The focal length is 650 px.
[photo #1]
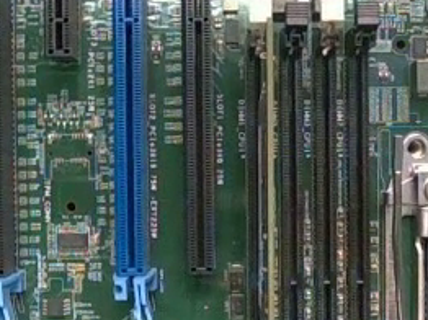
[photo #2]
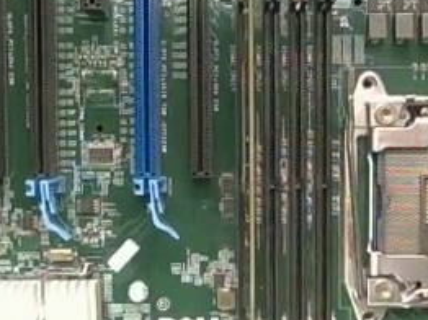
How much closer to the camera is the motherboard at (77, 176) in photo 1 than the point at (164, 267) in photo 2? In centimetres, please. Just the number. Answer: 6
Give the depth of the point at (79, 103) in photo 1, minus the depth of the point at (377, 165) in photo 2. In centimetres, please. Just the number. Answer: -5
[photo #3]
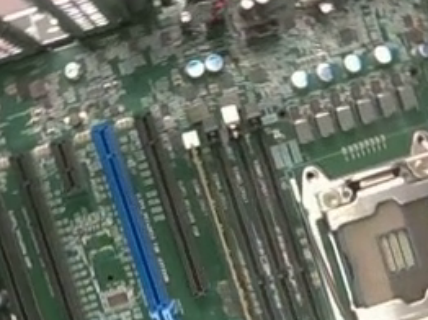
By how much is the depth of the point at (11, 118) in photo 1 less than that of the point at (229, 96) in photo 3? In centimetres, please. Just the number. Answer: 10
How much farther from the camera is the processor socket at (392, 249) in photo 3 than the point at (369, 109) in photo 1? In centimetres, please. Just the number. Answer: 11
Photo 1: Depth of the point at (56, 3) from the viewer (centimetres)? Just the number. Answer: 19
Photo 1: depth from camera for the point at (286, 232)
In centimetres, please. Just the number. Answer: 20
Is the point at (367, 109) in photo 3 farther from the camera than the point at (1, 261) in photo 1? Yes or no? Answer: yes
